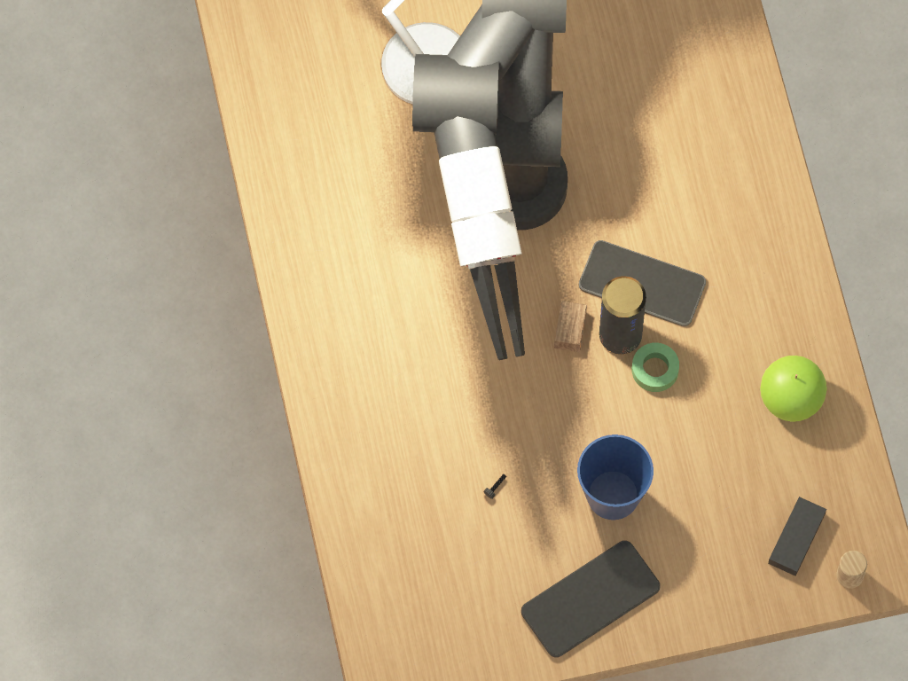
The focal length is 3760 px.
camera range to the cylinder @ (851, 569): 447 centimetres
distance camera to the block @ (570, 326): 461 centimetres
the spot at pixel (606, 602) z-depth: 450 centimetres
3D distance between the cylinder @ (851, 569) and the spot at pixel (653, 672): 103 centimetres
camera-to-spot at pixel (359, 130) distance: 474 centimetres
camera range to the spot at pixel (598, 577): 452 centimetres
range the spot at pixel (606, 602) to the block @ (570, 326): 35 centimetres
